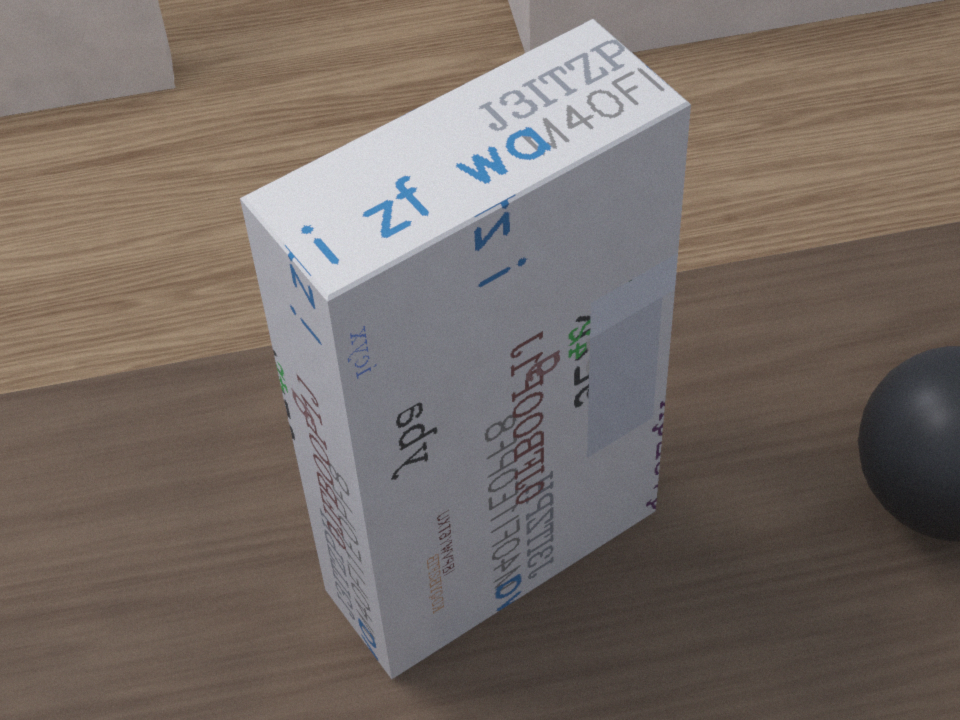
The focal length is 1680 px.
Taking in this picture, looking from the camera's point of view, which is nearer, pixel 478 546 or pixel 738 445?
pixel 478 546

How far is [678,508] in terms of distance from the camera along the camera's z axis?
51.0 cm

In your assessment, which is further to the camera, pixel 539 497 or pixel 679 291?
pixel 679 291

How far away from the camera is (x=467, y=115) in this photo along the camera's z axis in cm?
37.4

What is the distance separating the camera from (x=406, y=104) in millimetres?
1900

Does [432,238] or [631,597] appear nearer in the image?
[432,238]

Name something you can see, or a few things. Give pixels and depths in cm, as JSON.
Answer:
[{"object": "box", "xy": [478, 334], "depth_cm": 38.6}]

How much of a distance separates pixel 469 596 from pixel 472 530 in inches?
1.29

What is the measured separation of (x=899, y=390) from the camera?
47.4cm

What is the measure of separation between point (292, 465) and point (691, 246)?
1.270 metres

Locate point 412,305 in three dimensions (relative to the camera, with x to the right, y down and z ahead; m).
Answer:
(-0.015, -0.012, 0.362)

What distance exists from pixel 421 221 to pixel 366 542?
101 mm

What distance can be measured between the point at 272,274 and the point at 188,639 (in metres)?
0.160

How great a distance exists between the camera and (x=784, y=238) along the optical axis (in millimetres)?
1757

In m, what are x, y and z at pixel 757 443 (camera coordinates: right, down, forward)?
(0.087, 0.026, 0.524)

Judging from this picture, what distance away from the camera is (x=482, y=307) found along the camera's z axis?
37.9 cm

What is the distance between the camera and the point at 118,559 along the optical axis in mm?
506

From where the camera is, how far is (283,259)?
1.170 feet
